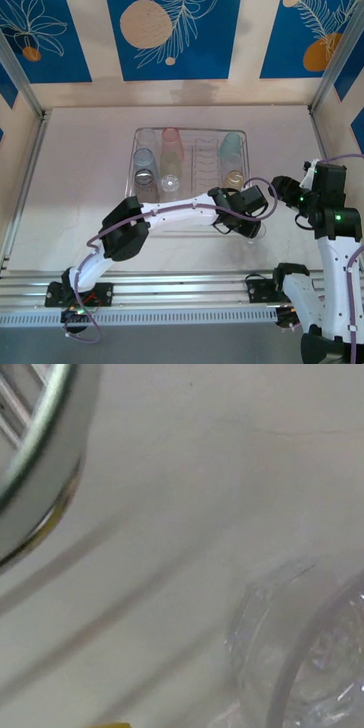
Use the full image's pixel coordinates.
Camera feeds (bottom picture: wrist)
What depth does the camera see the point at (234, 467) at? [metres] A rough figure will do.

0.15

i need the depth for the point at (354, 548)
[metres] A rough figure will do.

0.15

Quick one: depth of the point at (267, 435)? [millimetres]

146

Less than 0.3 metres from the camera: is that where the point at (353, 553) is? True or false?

true

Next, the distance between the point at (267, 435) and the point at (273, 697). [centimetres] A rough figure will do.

7

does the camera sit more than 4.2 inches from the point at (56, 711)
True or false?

true

